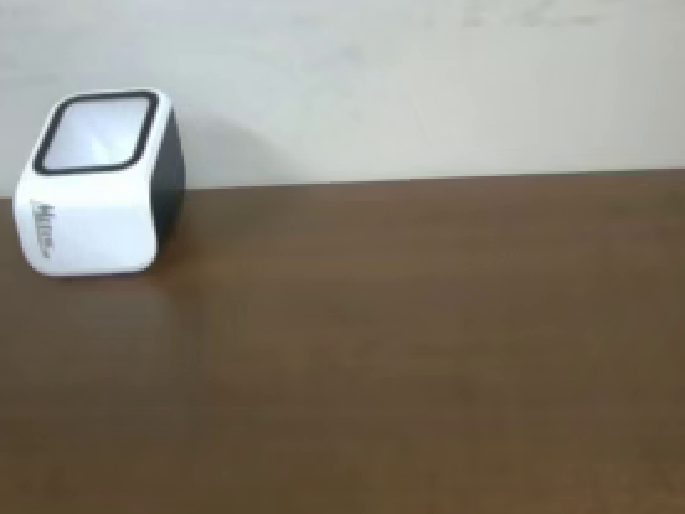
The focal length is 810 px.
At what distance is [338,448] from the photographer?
0.37m

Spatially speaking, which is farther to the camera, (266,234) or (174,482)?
(266,234)

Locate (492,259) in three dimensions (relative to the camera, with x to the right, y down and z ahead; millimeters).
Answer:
(95, 2, 503)

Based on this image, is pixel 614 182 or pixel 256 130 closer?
pixel 614 182

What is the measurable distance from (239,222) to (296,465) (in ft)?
0.88

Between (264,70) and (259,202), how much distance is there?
98 millimetres

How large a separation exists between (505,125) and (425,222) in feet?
0.34

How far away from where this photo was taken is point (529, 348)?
1.358ft

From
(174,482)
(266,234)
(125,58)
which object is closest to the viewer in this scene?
(174,482)

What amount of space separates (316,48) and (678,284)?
0.30 metres

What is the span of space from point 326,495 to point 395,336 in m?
0.12

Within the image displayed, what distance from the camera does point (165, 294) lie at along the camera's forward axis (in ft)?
1.68

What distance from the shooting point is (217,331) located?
0.47 meters

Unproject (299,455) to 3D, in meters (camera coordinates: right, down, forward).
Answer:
(-0.019, 0.090, 0.364)

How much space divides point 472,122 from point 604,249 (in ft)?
0.51

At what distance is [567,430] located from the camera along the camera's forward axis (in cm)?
35.6

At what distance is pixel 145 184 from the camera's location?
1.700 feet

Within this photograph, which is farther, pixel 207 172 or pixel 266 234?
pixel 207 172

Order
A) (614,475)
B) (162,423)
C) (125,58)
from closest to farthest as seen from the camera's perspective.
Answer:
(614,475), (162,423), (125,58)

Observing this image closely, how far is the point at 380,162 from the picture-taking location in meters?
0.63

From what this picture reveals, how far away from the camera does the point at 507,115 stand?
23.44 inches

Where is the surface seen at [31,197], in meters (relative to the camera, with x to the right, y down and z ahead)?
(-0.195, -0.037, 0.524)

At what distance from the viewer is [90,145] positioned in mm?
552
